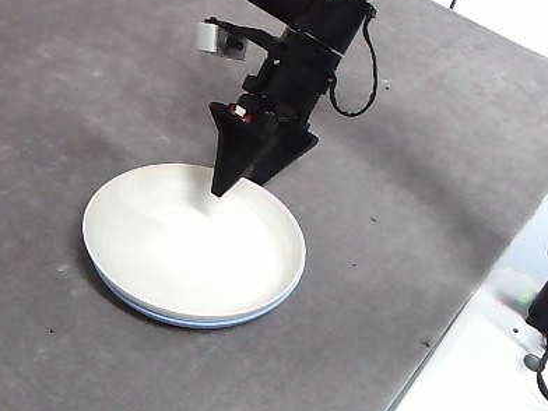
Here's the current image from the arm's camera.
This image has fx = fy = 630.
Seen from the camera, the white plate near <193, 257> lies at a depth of 592 millimetres.
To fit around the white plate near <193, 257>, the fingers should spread 201 millimetres.
